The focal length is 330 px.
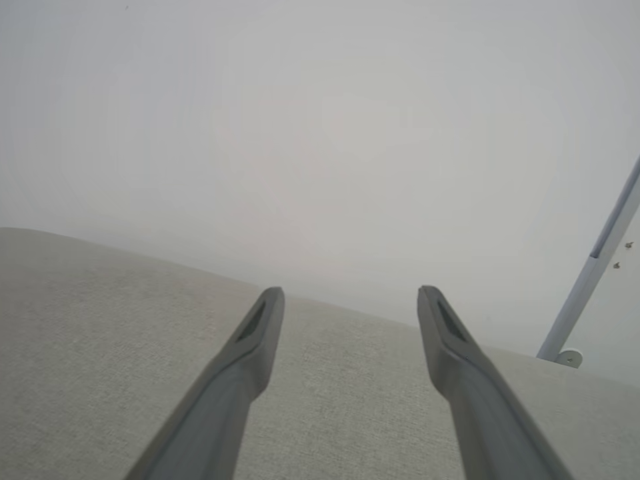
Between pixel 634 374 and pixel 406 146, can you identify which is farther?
pixel 634 374

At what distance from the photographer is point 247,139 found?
1.745ft

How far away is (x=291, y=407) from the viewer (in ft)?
0.90

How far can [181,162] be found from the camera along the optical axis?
1.892 feet

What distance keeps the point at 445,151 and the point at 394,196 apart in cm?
10.0

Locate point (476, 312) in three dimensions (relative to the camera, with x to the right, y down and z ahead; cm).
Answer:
(27.2, 12.7, 55.5)

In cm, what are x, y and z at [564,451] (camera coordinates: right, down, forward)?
(21.4, 18.6, 26.6)

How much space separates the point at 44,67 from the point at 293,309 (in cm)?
60.7

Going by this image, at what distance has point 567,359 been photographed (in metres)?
0.59

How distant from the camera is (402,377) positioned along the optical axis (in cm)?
32.7

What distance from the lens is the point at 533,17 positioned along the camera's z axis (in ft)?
1.25

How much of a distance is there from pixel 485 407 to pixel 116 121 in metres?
0.68

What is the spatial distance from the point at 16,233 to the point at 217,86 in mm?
407

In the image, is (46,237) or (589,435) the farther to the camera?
(46,237)

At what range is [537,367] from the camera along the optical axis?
0.38 meters

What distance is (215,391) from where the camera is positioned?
70 millimetres

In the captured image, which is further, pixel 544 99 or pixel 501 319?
pixel 501 319

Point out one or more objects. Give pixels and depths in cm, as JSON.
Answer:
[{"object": "pole", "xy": [637, 193], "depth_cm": 45.2}]
